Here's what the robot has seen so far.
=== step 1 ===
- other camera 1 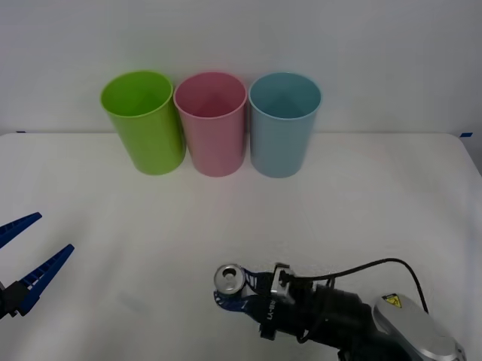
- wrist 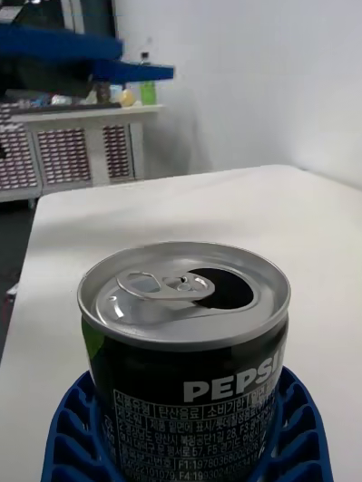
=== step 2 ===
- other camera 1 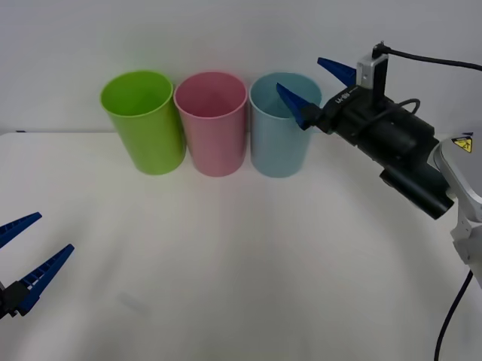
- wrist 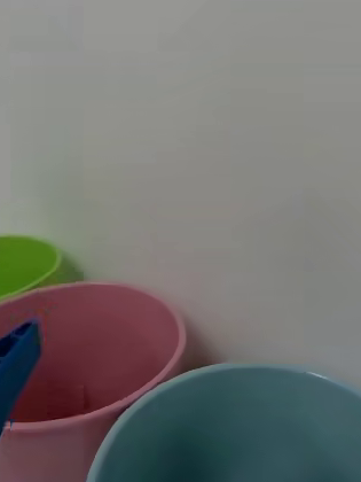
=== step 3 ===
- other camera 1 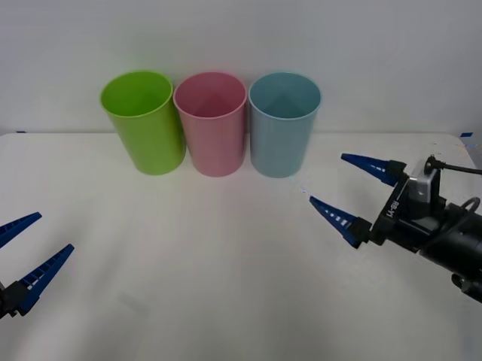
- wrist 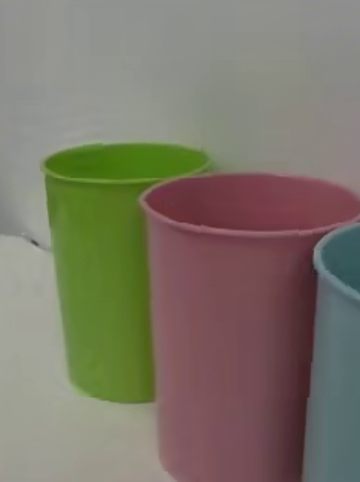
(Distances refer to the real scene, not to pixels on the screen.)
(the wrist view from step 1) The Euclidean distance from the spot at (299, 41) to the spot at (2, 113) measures 2.91 m.
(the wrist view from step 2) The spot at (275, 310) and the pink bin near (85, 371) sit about 0.18 m from each other.
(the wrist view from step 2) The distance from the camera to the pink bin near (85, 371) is 0.43 m.
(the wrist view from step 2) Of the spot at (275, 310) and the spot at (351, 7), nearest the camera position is the spot at (351, 7).
